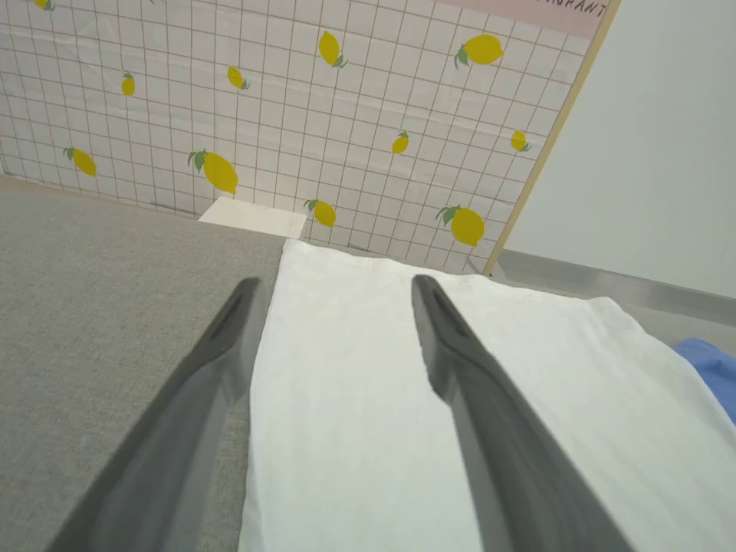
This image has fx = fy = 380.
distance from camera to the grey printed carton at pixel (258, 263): can't see any grey printed carton
far object the white grid-patterned wall panel at pixel (294, 115) vs point (164, 276): the white grid-patterned wall panel at pixel (294, 115)
